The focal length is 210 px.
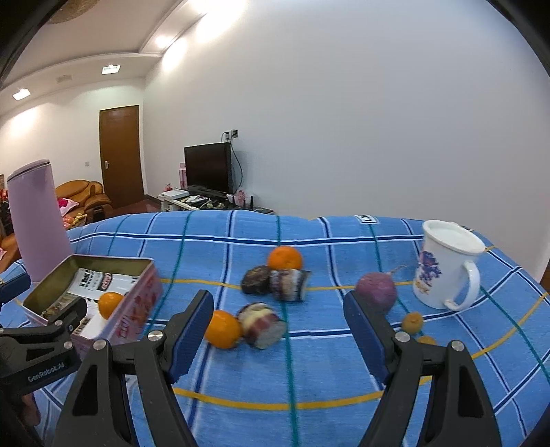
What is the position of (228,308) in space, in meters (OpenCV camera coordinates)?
(-0.059, 0.084, 0.234)

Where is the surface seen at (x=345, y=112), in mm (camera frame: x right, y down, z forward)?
(400, -736, 1043)

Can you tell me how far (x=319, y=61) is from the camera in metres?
0.994

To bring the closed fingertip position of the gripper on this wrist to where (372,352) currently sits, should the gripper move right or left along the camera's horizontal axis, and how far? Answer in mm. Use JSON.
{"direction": "right", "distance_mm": 38}

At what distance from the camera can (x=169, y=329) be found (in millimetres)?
76

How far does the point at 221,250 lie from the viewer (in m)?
0.315

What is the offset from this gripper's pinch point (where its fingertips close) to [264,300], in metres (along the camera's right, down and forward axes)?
(-0.017, 0.041, 0.122)

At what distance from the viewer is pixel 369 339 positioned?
7.7 centimetres

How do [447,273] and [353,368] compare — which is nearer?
[353,368]

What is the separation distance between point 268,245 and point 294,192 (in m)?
1.207

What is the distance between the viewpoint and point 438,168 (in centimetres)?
82.0

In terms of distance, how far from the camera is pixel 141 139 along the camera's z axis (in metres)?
3.279

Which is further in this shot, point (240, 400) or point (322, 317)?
point (322, 317)

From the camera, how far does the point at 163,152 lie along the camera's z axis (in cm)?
272.2

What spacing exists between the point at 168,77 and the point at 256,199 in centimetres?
256.4

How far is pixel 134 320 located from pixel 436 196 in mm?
1251

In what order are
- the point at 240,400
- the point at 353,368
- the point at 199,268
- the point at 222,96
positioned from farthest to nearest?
the point at 222,96
the point at 199,268
the point at 353,368
the point at 240,400

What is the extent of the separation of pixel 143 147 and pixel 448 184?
467.1cm

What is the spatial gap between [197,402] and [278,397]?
0.067m

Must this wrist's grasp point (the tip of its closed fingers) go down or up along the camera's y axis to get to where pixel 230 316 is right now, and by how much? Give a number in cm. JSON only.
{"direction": "down", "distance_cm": 3.8}

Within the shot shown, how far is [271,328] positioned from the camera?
178 millimetres

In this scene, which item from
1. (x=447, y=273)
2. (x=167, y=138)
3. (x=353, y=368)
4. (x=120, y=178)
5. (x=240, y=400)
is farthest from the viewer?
(x=120, y=178)

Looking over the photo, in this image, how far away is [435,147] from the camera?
791 mm

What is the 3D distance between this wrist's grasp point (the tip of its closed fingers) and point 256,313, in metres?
0.071

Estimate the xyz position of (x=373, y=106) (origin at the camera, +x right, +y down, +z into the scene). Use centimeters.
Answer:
(53.3, -72.9, 92.8)

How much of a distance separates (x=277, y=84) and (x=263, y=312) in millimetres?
1585
